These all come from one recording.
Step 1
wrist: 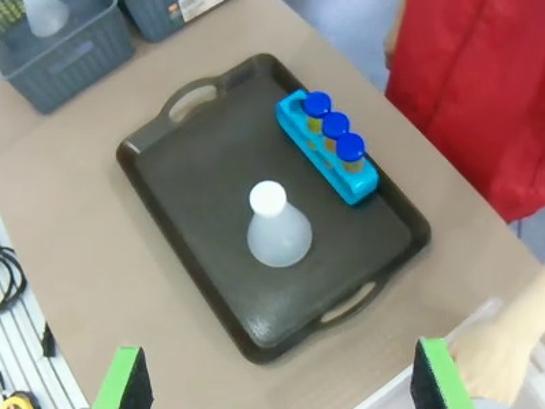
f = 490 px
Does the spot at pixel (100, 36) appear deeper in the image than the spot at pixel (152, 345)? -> Yes.
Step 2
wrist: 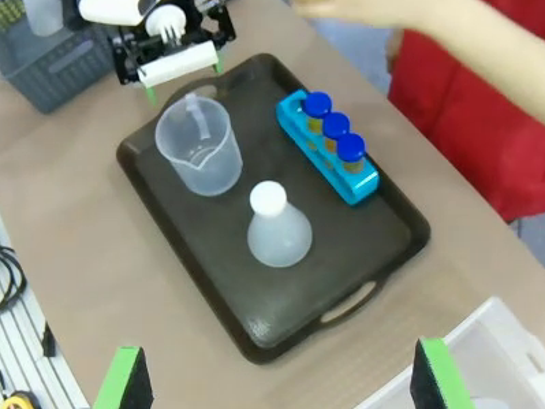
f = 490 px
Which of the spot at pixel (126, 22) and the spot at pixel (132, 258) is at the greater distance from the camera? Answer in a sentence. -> In this photo, of the spot at pixel (126, 22) and the spot at pixel (132, 258), the more distant one is the spot at pixel (132, 258).
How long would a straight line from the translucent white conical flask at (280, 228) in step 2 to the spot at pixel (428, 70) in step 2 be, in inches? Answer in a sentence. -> The real-world distance between the translucent white conical flask at (280, 228) in step 2 and the spot at pixel (428, 70) in step 2 is approximately 13.1in.
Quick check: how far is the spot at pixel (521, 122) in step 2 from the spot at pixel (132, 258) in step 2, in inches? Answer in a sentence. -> The straight-line distance between the spot at pixel (521, 122) in step 2 and the spot at pixel (132, 258) in step 2 is 21.6in.
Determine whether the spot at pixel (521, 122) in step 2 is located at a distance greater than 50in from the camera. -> No.
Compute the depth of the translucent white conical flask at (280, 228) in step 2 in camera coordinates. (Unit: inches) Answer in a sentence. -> The estimated depth of the translucent white conical flask at (280, 228) in step 2 from the camera is 21.9in.
